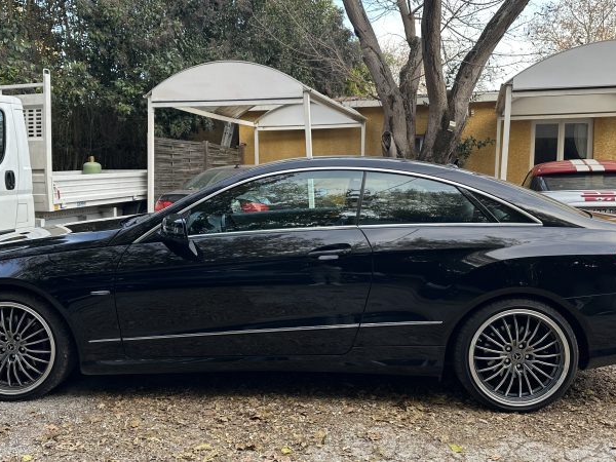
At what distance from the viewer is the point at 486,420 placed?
139 inches

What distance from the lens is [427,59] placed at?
329 inches

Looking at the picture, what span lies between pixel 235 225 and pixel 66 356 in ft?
4.47

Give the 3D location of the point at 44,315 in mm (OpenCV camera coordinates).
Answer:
(-1658, 533, 3737)

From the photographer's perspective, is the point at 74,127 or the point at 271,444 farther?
the point at 74,127

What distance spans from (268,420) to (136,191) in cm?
768

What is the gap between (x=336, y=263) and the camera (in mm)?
3585

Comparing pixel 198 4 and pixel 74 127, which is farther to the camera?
pixel 198 4

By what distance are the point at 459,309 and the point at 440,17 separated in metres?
6.01

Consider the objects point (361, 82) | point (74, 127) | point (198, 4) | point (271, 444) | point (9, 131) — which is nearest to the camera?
point (271, 444)

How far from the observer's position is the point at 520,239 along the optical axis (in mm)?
3573

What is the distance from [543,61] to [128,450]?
8.08 m

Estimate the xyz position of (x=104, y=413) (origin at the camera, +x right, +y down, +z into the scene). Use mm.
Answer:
(-1250, 1117, 3647)

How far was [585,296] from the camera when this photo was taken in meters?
3.51

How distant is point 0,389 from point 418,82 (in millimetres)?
8098

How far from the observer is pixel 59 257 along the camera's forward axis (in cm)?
373

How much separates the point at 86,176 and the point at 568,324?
23.1 ft

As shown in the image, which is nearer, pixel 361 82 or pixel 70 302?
pixel 70 302

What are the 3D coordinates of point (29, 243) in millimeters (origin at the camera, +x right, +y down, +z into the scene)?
(-1816, 84, 3868)

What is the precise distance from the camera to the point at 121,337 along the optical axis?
146 inches

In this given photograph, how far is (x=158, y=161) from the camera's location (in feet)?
38.0

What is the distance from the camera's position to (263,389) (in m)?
4.01

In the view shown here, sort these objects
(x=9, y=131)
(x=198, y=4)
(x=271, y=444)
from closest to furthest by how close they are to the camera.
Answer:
(x=271, y=444) < (x=9, y=131) < (x=198, y=4)
